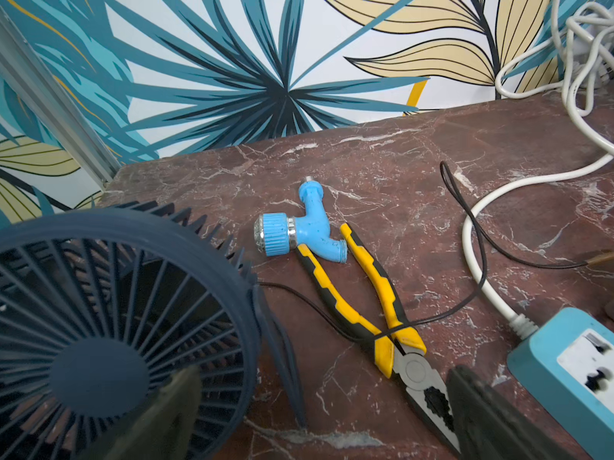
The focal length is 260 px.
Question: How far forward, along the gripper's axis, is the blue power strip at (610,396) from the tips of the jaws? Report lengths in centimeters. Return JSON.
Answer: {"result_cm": 2}

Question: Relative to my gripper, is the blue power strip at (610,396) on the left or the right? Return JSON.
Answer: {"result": "right"}

